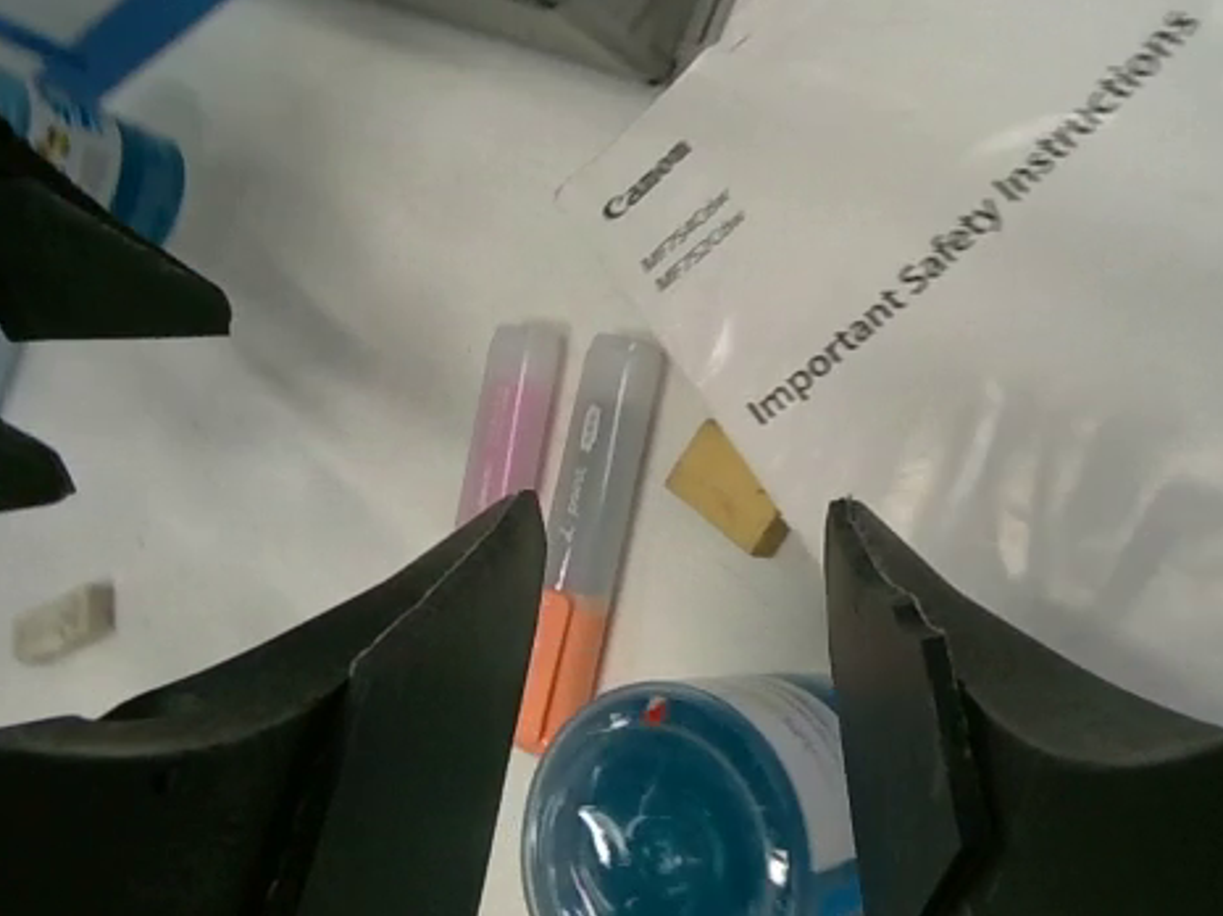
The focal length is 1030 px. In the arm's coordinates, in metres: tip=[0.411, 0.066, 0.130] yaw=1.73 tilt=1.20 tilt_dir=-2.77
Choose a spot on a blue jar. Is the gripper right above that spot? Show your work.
Blue jar: pixel (685, 843)
Where the gripper would land: (925, 586)
Error right in the image: about -0.026 m
Error up in the image: about -0.051 m
Image right, in the arm's axes = (cos(yaw), sin(yaw)) = (cos(1.73), sin(1.73)) = (-0.159, 0.987)
Image up, in the arm's axes = (-sin(yaw), cos(yaw)) = (-0.987, -0.159)
Move = error right * image right + error up * image up = -0.026 * (-0.159, 0.987) + (-0.051) * (-0.987, -0.159) = (0.054, -0.018) m
Target = tip + move = (0.411, 0.066) + (0.054, -0.018) = (0.465, 0.048) m
Distance to move = sqrt(0.054^2 + (-0.018)^2) = 0.057 m
Lined up (within 0.02 m)? 0.057 >= 0.02, so no
